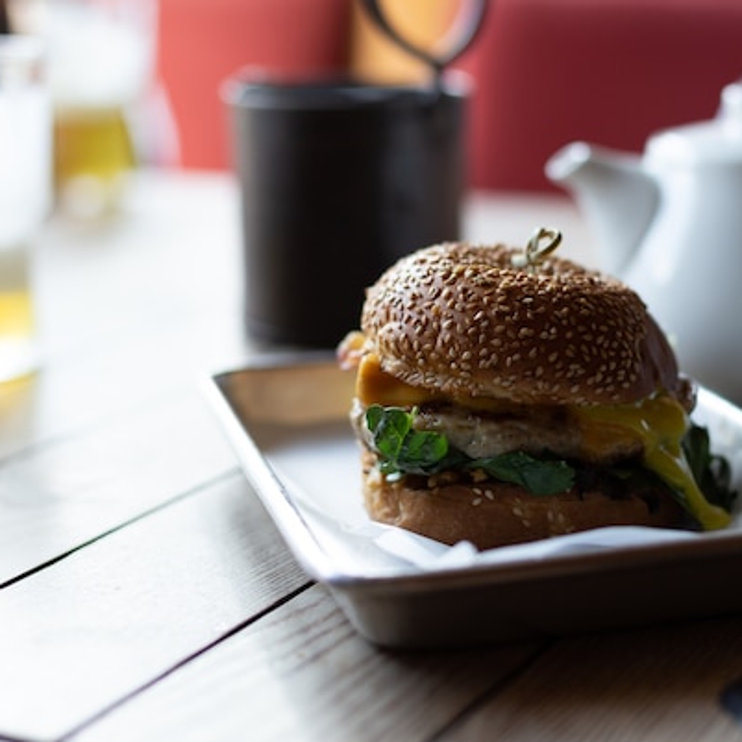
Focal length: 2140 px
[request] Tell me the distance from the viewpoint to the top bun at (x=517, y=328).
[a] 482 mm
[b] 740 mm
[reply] b
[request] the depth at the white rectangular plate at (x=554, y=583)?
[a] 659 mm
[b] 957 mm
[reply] a
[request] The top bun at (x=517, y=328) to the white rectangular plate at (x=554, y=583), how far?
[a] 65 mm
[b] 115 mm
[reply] b
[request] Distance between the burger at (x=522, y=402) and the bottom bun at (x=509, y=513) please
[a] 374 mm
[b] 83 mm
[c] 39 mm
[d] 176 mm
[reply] c
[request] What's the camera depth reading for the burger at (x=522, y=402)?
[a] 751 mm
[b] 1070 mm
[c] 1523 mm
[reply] a
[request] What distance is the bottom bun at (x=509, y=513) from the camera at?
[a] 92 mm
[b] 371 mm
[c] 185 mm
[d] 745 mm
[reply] d
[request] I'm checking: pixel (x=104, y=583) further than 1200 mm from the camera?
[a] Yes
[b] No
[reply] b
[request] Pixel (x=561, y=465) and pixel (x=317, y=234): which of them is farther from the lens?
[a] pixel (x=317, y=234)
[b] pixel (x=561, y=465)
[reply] a
